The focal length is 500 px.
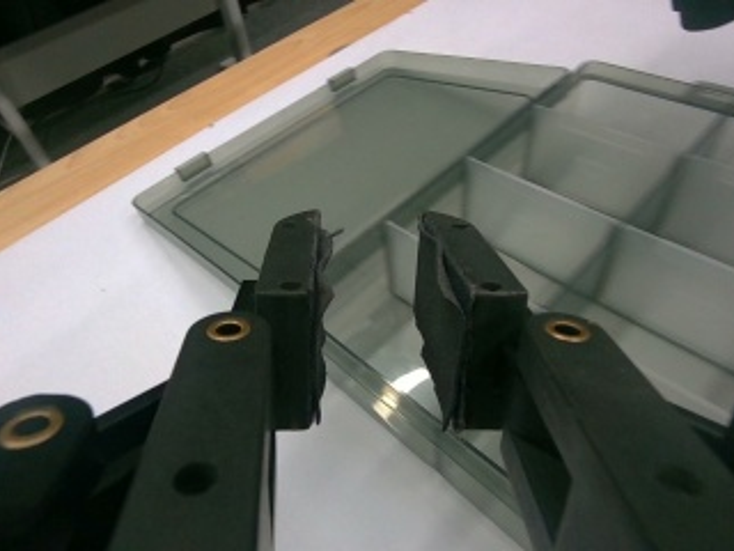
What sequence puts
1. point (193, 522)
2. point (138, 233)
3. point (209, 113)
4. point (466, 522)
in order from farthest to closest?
point (209, 113), point (138, 233), point (466, 522), point (193, 522)

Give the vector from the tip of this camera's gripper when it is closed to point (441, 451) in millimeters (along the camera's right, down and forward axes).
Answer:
(24, 56, 40)

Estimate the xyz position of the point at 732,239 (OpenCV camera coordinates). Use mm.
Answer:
(140, -14, 198)

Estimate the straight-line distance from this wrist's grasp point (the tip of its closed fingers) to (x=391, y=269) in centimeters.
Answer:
9.4

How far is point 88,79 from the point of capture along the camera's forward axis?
1.768 metres

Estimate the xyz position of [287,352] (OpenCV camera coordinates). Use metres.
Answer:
(-0.013, 0.013, 0.082)

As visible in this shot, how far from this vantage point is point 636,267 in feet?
0.586

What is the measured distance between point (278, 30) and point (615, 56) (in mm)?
1996

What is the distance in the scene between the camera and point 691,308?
174 millimetres

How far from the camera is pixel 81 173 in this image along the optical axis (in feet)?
1.110

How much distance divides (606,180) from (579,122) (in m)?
0.028

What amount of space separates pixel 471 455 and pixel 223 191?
203 mm

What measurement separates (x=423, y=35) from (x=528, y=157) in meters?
0.191

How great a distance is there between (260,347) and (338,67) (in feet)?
1.085

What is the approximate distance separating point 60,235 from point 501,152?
0.766 feet

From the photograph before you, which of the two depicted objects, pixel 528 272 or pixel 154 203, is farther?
pixel 154 203

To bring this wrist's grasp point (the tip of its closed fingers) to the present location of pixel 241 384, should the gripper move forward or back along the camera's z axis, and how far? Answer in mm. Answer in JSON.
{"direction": "back", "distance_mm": 45}

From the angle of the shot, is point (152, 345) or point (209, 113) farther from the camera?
point (209, 113)

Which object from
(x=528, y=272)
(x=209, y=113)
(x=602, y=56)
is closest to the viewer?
(x=528, y=272)

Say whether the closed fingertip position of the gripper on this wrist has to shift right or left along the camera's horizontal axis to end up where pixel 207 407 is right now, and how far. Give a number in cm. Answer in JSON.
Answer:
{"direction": "left", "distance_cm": 1.7}

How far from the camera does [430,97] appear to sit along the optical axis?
31.9 cm

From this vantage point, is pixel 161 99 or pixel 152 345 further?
pixel 161 99

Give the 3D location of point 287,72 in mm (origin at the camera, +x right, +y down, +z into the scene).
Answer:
(-66, -167, 407)

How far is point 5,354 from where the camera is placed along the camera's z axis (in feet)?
0.694

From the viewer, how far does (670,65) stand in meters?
0.317

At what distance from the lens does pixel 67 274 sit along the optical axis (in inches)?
9.53

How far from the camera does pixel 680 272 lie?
0.550 ft
